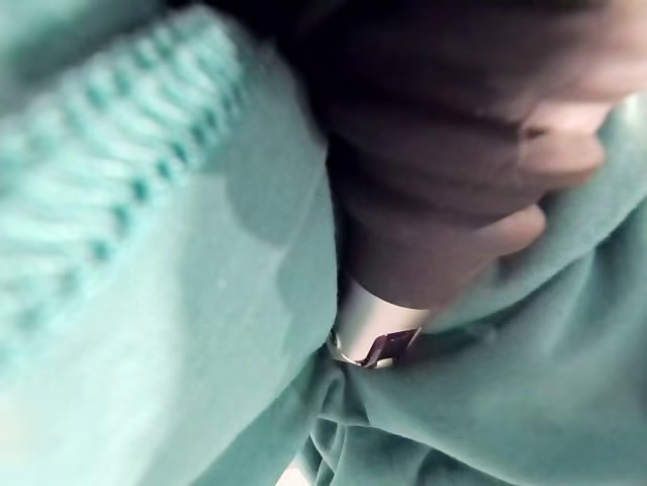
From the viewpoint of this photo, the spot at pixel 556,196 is 6.7 centimetres away.
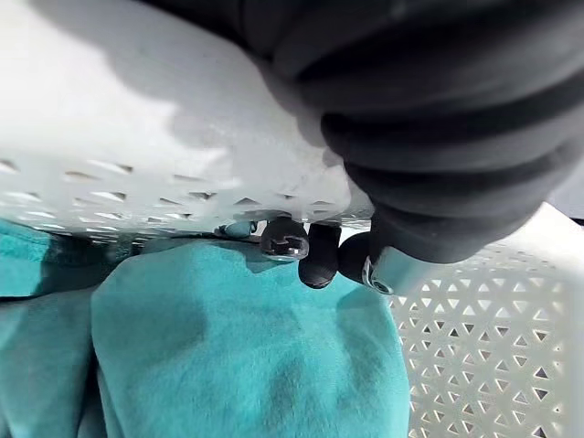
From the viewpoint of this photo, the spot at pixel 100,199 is 9.2 centimetres away.
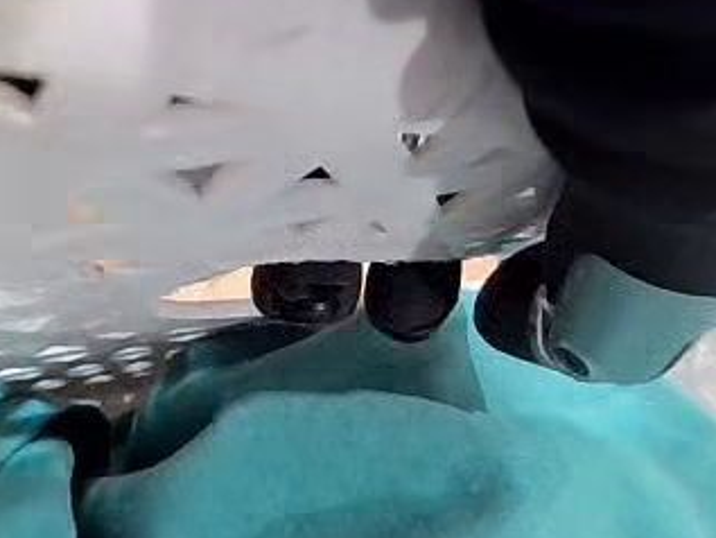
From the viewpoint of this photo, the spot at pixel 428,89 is 7.0 centimetres away.
